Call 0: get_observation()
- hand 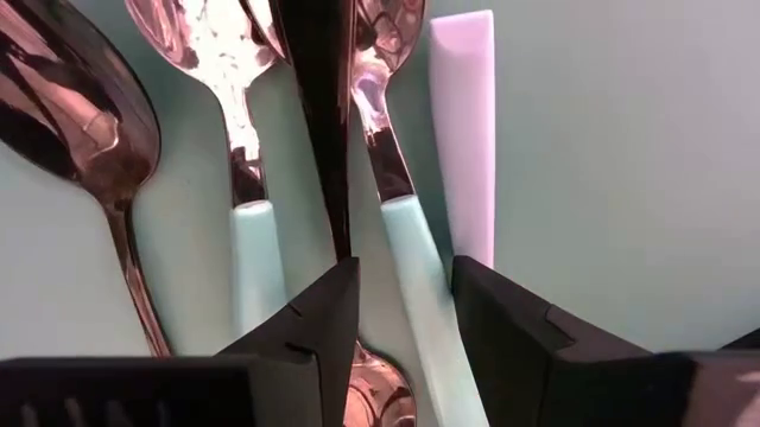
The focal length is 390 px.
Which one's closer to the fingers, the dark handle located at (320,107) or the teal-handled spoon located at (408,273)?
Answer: teal-handled spoon
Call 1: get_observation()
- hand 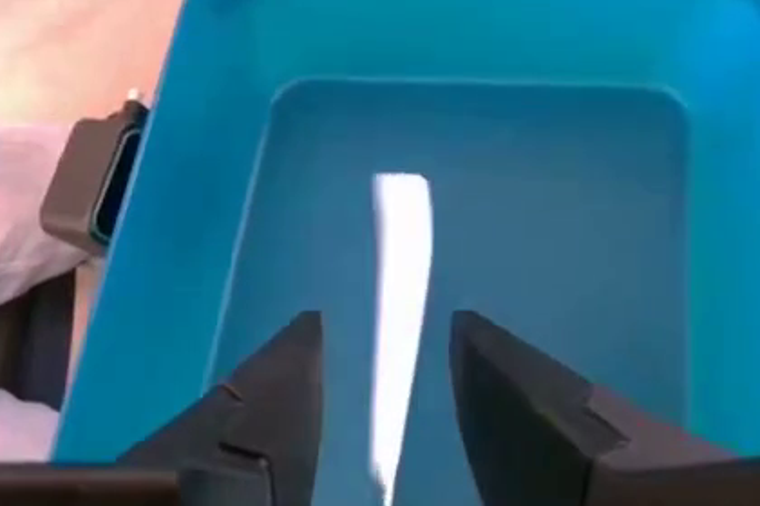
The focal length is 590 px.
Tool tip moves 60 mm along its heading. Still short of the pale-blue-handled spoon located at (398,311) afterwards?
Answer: yes
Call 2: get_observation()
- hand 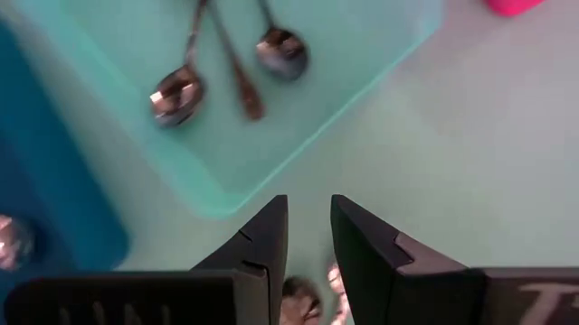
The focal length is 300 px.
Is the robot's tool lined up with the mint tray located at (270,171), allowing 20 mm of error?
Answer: no
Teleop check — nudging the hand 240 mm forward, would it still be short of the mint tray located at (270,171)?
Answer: no
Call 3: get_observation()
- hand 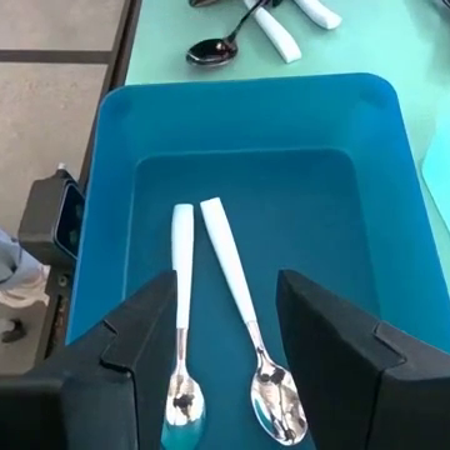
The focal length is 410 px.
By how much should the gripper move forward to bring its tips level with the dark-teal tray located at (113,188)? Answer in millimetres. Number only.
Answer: 166
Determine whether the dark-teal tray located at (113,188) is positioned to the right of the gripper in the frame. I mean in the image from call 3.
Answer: no
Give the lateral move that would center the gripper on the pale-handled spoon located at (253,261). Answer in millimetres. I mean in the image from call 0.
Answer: left 44
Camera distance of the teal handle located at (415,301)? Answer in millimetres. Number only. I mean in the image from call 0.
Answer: 110
